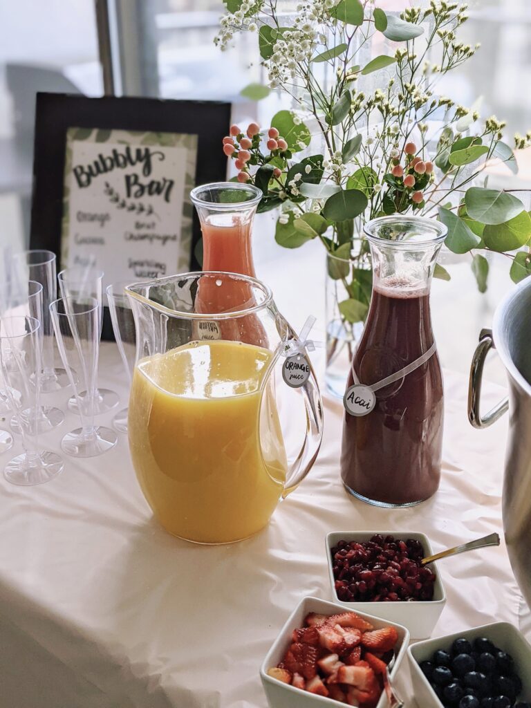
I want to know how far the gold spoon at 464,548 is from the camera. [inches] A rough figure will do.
35 in from the camera.
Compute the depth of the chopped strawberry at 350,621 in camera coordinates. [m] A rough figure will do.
Close to 0.83 m.
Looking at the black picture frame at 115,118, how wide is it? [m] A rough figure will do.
Just about 0.26 m.
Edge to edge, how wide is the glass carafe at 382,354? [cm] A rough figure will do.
About 8 cm, judging by the image.
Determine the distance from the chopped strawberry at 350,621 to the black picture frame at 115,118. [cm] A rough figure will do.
The distance is about 78 cm.
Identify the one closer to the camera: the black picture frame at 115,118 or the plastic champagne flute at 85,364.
Looks like the plastic champagne flute.
